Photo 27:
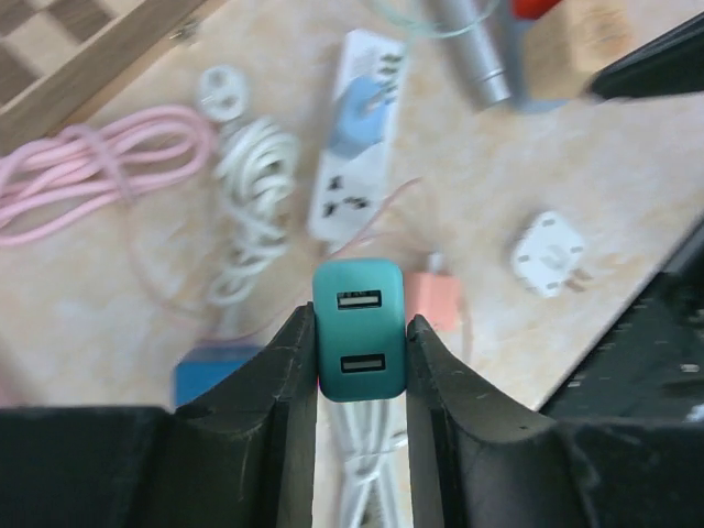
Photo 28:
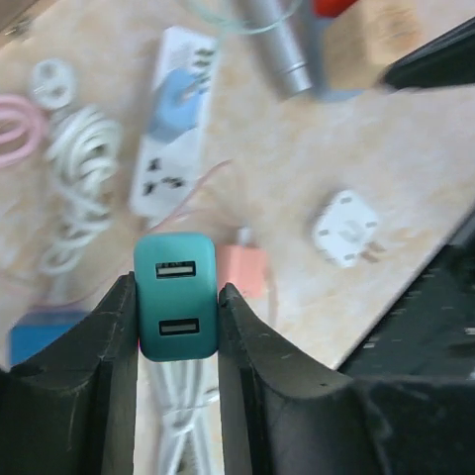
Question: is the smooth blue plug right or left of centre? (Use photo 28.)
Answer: left

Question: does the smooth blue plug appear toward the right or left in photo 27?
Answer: left

